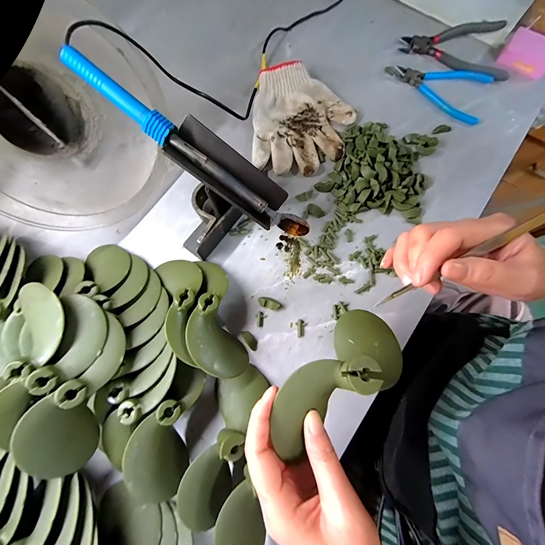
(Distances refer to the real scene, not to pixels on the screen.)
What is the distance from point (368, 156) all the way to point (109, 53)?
0.33 metres

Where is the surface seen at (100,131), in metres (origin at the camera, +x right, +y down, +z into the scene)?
(-0.235, -0.192, 0.357)

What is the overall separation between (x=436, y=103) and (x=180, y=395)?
555mm

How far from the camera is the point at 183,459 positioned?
0.29 meters

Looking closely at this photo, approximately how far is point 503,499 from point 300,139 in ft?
1.40

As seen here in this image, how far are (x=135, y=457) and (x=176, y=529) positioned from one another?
0.09 m

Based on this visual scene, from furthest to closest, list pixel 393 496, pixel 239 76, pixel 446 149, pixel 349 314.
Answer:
pixel 239 76, pixel 446 149, pixel 393 496, pixel 349 314

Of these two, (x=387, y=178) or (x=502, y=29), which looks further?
(x=502, y=29)

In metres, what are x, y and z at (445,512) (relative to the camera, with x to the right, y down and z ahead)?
(0.183, 0.254, 0.276)

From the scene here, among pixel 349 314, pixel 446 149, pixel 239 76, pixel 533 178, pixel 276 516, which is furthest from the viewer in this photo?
pixel 533 178

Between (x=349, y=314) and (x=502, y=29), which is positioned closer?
(x=349, y=314)

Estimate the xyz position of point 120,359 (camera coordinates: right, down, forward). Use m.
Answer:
(-0.156, 0.089, 0.268)

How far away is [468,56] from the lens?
0.44 metres

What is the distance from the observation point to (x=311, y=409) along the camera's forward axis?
21.1 centimetres

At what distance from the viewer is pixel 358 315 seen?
0.27 meters

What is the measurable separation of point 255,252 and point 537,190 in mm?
859

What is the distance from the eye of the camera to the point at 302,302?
1.111ft

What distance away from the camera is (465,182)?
390mm

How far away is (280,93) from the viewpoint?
16.04 inches

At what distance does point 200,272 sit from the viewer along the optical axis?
0.33m

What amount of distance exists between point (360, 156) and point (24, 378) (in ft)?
1.49

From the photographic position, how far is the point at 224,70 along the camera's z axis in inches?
17.55

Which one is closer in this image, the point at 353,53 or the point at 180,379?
the point at 180,379
